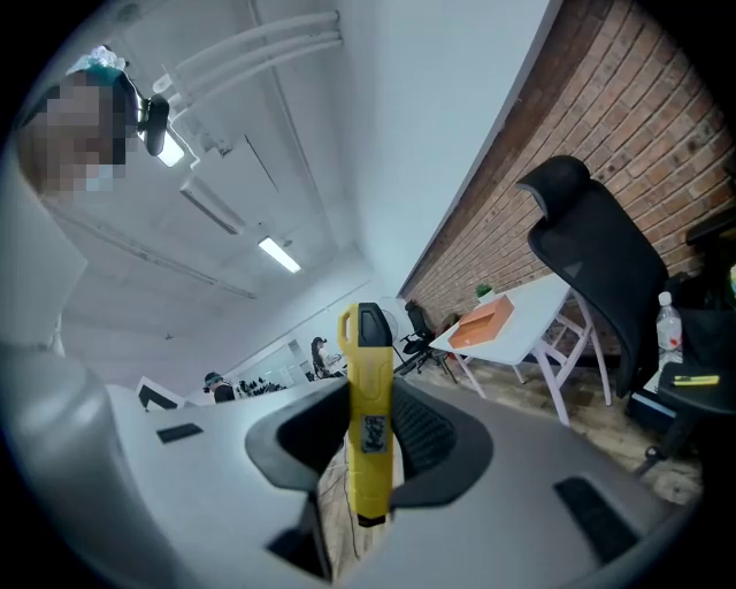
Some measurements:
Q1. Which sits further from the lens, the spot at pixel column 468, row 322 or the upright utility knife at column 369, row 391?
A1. spot at pixel column 468, row 322

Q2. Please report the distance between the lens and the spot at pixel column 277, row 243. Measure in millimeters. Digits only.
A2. 2439

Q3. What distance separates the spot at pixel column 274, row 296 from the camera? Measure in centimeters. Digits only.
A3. 405.7

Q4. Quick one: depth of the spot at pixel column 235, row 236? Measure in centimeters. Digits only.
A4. 230.7

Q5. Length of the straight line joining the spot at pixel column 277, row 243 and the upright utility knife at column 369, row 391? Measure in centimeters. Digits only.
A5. 286.6

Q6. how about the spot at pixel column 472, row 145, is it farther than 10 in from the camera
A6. Yes.

